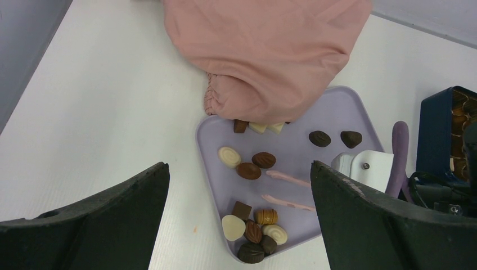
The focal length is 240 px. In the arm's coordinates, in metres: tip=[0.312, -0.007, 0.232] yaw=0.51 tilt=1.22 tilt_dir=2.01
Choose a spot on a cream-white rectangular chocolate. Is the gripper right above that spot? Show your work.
Cream-white rectangular chocolate: at (259, 127)
Where the gripper would land: (213, 196)
Offset right in the picture ≈ 0.066 m
Offset up in the picture ≈ 0.104 m
Picture right, in the arm's axes = (cos(yaw), sin(yaw)) = (cos(0.51), sin(0.51)) = (0.873, 0.488)
Picture up, in the arm's axes = (-sin(yaw), cos(yaw)) = (-0.488, 0.873)
Move = offset right × picture right + offset up × picture up = 0.066 × (0.873, 0.488) + 0.104 × (-0.488, 0.873) = (0.007, 0.123) m
Goal = tip + move = (0.312, -0.007) + (0.007, 0.123) = (0.319, 0.116) m
Length of the move = √(0.007² + 0.123²) = 0.123 m
Lined up (within 0.02 m)? 0.123 ≥ 0.02, so no
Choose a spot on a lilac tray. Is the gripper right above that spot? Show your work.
Lilac tray: at (337, 115)
Where the gripper would land: (213, 196)
Offset right in the picture ≈ 0.215 m
Offset up in the picture ≈ 0.144 m
Picture right, in the arm's axes = (cos(yaw), sin(yaw)) = (cos(0.51), sin(0.51)) = (0.873, 0.488)
Picture up, in the arm's axes = (-sin(yaw), cos(yaw)) = (-0.488, 0.873)
Move = offset right × picture right + offset up × picture up = 0.215 × (0.873, 0.488) + 0.144 × (-0.488, 0.873) = (0.117, 0.231) m
Goal = tip + move = (0.312, -0.007) + (0.117, 0.231) = (0.429, 0.224) m
Length of the move = √(0.117² + 0.231²) = 0.259 m
Lined up (within 0.02 m)? 0.259 ≥ 0.02, so no
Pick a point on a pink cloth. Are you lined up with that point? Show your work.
Pink cloth: at (270, 46)
Where the gripper would land: (213, 196)
Offset right in the picture ≈ 0.082 m
Offset up in the picture ≈ 0.237 m
Picture right, in the arm's axes = (cos(yaw), sin(yaw)) = (cos(0.51), sin(0.51)) = (0.873, 0.488)
Picture up, in the arm's axes = (-sin(yaw), cos(yaw)) = (-0.488, 0.873)
Move = offset right × picture right + offset up × picture up = 0.082 × (0.873, 0.488) + 0.237 × (-0.488, 0.873) = (-0.044, 0.247) m
Goal = tip + move = (0.312, -0.007) + (-0.044, 0.247) = (0.268, 0.240) m
Length of the move = √((-0.044)² + 0.247²) = 0.251 m
Lined up (within 0.02 m)? 0.251 ≥ 0.02, so no
